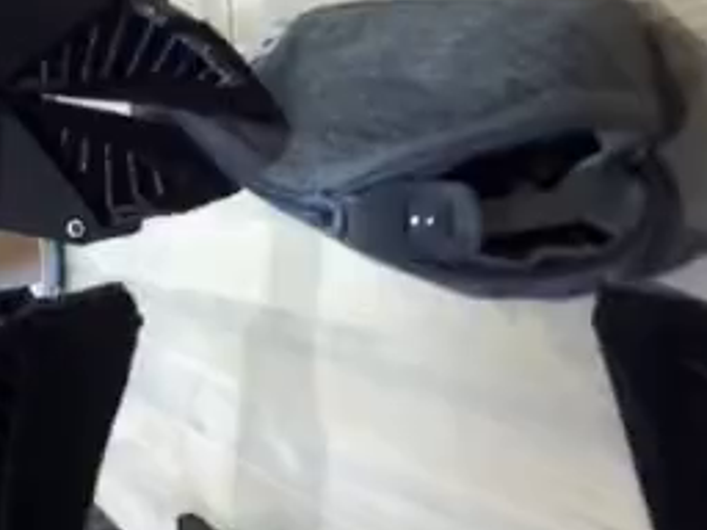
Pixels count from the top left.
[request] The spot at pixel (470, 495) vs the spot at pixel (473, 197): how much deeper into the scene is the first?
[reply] approx. 14 centimetres
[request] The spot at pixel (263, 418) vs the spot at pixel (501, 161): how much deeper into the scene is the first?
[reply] approx. 31 centimetres
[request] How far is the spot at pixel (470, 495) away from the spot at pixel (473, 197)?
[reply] approx. 17 centimetres
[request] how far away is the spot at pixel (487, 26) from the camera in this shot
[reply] approx. 26 centimetres
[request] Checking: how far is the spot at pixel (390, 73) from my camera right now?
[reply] approx. 27 centimetres
